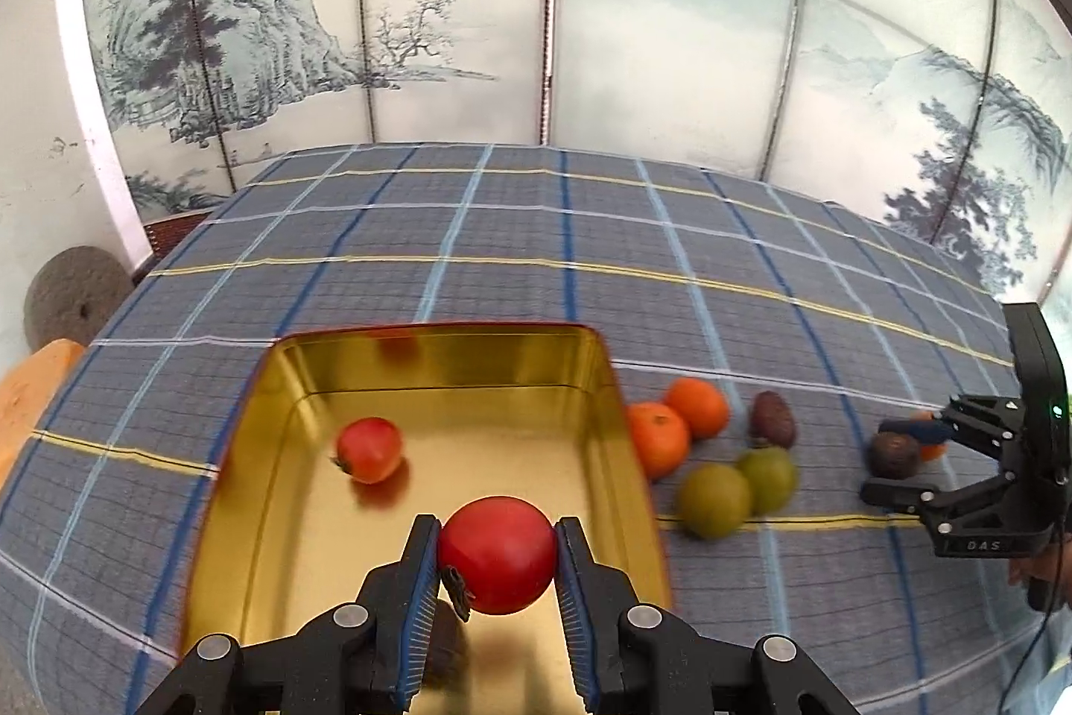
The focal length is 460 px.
depth at the orange at (660, 434): 21 cm.
closer: the dark brown fruit at (772, 420) or the red tomato at (498, 542): The red tomato.
